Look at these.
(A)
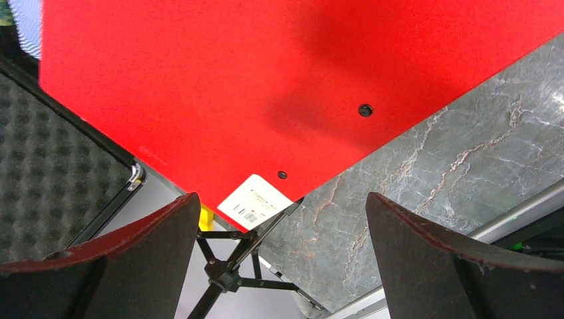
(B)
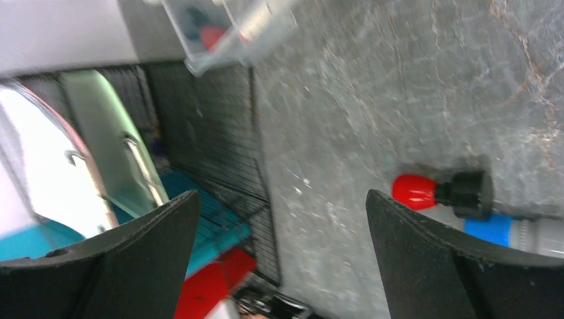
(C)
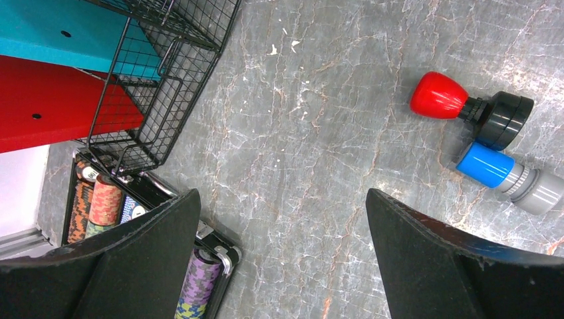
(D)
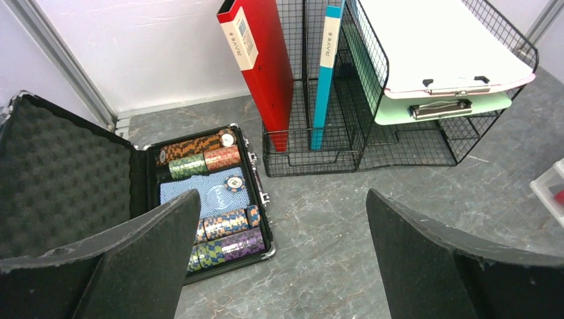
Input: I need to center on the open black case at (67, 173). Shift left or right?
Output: left
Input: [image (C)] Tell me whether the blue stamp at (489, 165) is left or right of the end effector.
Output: right
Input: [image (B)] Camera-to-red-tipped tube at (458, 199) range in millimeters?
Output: 225
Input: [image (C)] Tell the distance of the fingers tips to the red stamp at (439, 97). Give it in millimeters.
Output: 153
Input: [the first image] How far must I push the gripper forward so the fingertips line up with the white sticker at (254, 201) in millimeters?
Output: 54
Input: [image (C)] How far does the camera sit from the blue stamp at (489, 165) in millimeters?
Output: 214
